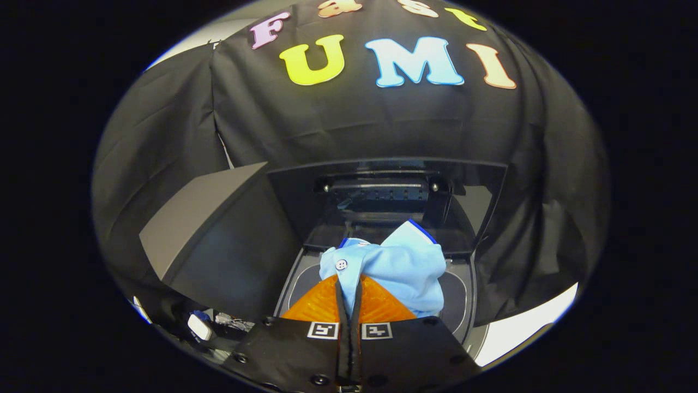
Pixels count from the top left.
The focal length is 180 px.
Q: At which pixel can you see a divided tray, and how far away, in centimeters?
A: No divided tray in view, so I can't say.
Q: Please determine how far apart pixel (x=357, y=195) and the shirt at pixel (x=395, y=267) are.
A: ~15.7 cm.
